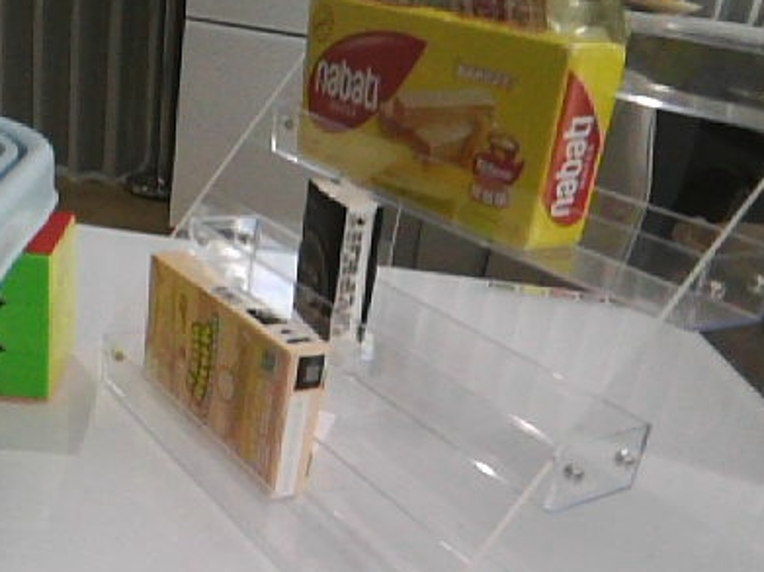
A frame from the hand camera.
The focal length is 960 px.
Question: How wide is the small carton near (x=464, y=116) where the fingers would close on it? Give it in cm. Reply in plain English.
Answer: Something like 9.2 cm.

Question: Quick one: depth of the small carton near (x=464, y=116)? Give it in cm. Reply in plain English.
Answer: 46.6 cm or so.

